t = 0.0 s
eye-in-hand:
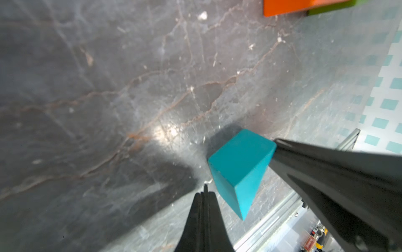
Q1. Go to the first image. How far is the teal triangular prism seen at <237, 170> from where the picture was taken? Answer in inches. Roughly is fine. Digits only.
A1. 4

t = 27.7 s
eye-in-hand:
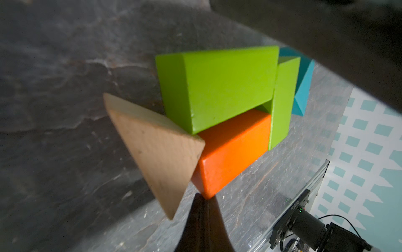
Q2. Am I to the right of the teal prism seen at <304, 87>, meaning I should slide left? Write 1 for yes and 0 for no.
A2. 0

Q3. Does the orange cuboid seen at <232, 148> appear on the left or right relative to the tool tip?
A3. right

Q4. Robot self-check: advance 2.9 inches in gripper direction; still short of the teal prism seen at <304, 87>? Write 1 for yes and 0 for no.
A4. 0

